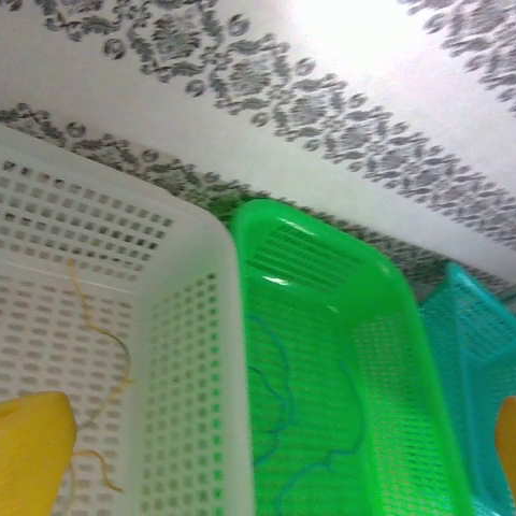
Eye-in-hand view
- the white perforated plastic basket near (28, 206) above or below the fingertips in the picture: above
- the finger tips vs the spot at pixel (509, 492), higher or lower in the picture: higher
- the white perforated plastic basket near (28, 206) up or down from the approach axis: down
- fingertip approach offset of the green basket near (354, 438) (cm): 26.8
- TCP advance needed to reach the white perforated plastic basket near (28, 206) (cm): 22.0
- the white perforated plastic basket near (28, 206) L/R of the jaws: left
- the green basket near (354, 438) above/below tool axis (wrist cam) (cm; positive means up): -31.2
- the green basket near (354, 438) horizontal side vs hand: right
